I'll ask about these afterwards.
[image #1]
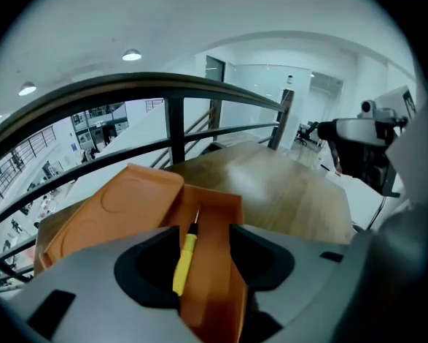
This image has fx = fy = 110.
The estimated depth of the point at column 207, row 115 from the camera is 2.28 m.
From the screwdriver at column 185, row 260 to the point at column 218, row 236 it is 0.07 m.
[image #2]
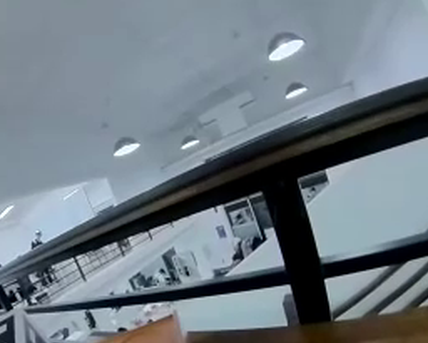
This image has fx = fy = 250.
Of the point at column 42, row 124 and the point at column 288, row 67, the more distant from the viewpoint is the point at column 288, row 67.
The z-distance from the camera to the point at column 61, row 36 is 2.49 m.
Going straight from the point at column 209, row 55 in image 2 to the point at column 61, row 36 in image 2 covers 2.22 m.
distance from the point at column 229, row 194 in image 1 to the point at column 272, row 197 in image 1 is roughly 0.15 m
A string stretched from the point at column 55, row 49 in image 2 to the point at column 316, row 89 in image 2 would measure 4.49 m.
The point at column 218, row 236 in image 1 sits 0.17 m from the camera.
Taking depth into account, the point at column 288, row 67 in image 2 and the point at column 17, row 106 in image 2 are 4.49 m apart.
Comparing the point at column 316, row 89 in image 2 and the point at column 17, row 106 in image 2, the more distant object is the point at column 316, row 89 in image 2.
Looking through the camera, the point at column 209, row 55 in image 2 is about 4.07 m away.
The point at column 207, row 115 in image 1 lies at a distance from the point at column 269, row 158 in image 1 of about 2.19 m.
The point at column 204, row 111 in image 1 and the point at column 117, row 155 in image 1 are 2.34 m apart.
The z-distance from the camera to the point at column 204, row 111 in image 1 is 2.24 m.
